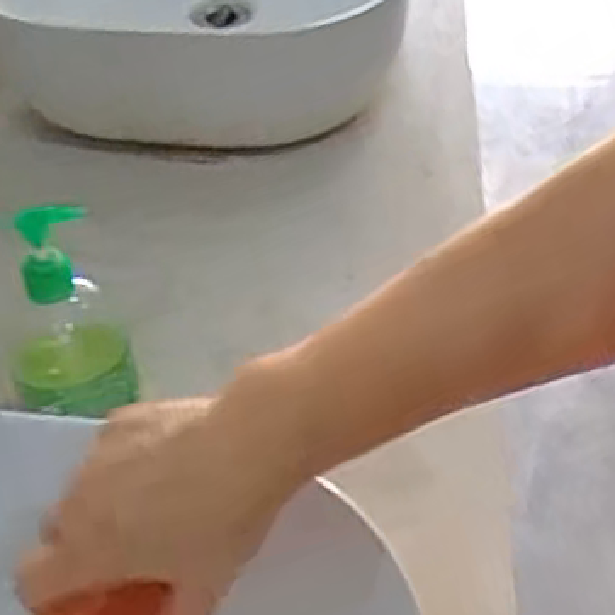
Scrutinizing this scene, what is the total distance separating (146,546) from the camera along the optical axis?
40.2 cm

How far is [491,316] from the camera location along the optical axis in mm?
382

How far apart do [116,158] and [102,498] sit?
20.63 inches

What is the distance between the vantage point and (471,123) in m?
0.903

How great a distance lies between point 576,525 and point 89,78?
0.983 m

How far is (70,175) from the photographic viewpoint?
33.60 inches

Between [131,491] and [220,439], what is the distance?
4.4 centimetres

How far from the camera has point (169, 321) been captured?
747mm

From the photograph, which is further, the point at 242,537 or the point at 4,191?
the point at 4,191

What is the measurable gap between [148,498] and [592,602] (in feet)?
3.888

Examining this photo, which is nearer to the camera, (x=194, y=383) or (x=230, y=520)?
(x=230, y=520)

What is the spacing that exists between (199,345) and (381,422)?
0.368 metres

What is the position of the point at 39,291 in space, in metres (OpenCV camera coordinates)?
(-0.167, -0.010, 0.620)

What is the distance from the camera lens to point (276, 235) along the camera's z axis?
2.673 feet

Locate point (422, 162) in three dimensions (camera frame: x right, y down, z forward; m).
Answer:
(0.101, -0.128, 0.880)

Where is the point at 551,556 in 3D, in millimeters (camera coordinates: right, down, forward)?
(346, 354, 1434)

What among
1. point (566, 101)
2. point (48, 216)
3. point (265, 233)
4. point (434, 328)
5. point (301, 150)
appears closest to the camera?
point (434, 328)

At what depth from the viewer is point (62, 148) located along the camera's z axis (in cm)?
87.9

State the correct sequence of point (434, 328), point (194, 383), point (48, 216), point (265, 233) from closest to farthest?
point (434, 328) → point (48, 216) → point (194, 383) → point (265, 233)

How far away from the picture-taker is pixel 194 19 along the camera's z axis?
1049 millimetres

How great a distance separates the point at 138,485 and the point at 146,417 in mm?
32

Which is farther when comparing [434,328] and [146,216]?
[146,216]

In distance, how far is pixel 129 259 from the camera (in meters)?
0.816
